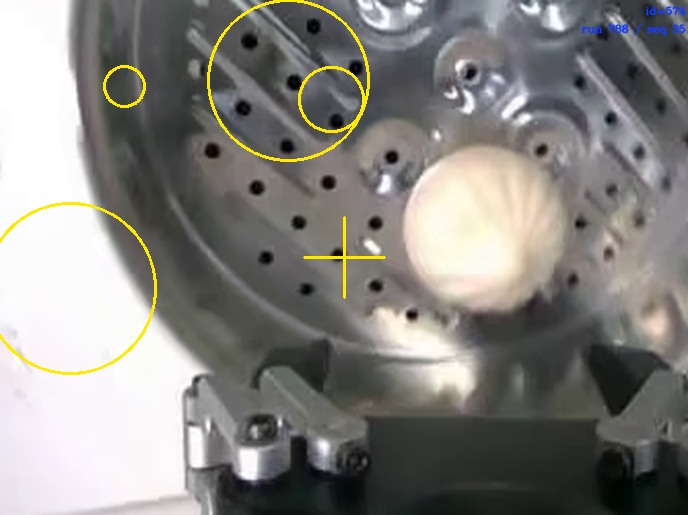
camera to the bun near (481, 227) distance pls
11.3 inches

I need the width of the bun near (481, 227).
2.8 inches

